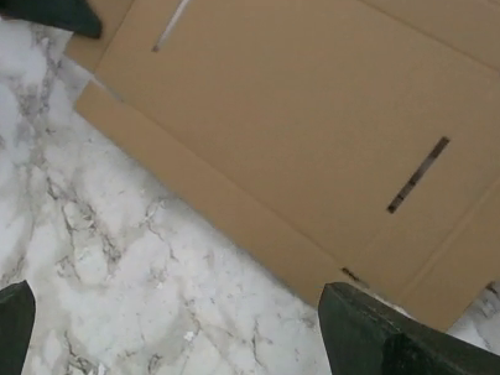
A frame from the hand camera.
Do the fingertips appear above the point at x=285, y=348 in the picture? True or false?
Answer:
True.
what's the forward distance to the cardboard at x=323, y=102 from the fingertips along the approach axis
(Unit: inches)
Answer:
6.2 in from the fingertips.
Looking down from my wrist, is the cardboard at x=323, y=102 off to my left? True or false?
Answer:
false
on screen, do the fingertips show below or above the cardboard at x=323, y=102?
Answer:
In the image, the fingertips are below the cardboard at x=323, y=102.
